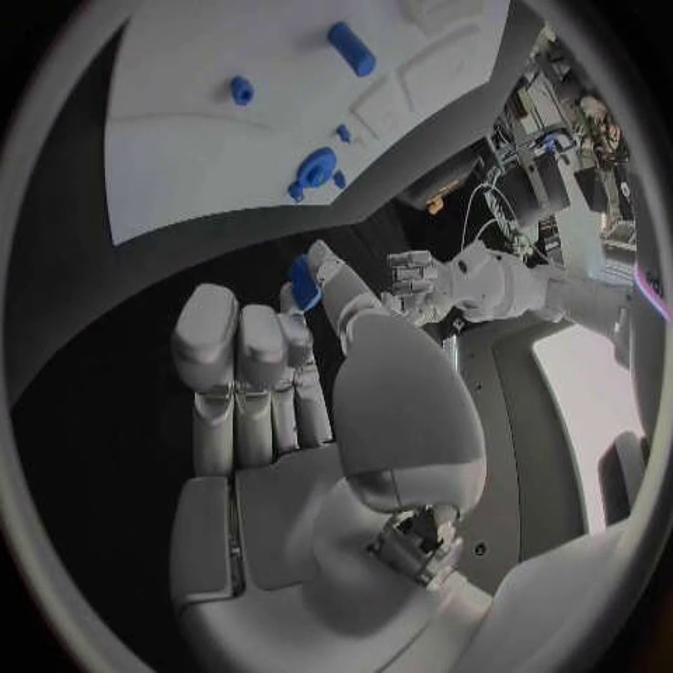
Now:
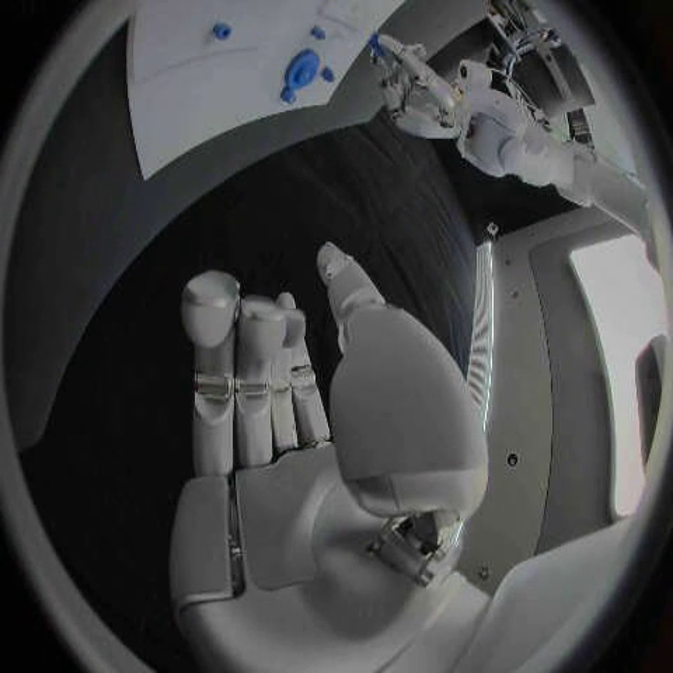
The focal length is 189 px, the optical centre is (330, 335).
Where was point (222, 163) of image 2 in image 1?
[212, 242]
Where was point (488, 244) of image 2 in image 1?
[453, 337]
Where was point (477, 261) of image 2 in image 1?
[444, 356]
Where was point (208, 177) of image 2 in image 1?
[194, 253]
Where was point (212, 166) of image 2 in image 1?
[200, 243]
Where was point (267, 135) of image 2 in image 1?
[265, 223]
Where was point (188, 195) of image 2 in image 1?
[168, 267]
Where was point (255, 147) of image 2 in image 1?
[251, 233]
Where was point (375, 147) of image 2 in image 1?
[360, 243]
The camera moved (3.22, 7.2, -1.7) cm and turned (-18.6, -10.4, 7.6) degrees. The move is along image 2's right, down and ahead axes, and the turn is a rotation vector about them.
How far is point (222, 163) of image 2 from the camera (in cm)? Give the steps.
In image 1: (212, 242)
Lens distortion: too large to triangulate
Depth by eye ≈ 25.1 cm
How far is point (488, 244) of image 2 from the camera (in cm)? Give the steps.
In image 1: (453, 337)
Lens distortion: too large to triangulate
Depth by eye ≈ 203.9 cm
